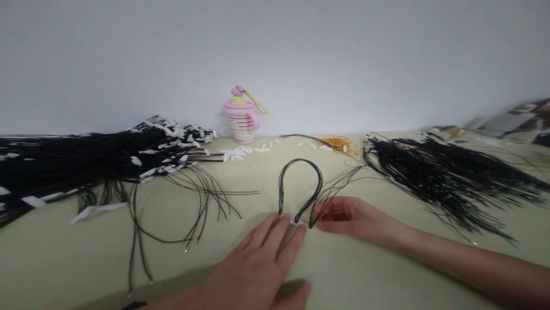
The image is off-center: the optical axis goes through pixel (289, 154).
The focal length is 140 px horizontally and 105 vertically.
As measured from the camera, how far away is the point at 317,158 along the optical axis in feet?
1.396

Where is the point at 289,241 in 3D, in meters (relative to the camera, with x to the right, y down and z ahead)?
(0.000, 0.156, 0.183)

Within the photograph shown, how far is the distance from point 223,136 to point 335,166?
436mm

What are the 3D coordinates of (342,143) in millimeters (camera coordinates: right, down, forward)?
(208, -58, 538)

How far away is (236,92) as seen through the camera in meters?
0.377

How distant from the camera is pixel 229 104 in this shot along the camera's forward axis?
0.395 meters

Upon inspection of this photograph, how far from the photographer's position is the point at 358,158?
1.435 ft

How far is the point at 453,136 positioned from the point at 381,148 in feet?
1.729

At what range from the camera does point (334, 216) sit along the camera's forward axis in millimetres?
228

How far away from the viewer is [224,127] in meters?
0.521

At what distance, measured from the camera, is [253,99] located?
401mm

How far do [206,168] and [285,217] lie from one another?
254 millimetres

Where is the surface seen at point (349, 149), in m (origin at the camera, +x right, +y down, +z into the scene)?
(0.213, -0.022, 0.489)

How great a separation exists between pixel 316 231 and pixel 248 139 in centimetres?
39.2

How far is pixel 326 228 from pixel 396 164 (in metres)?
0.358

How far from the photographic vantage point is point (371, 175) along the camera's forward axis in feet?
1.174

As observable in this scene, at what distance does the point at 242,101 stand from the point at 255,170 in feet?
0.902

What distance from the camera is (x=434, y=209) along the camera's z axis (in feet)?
0.882
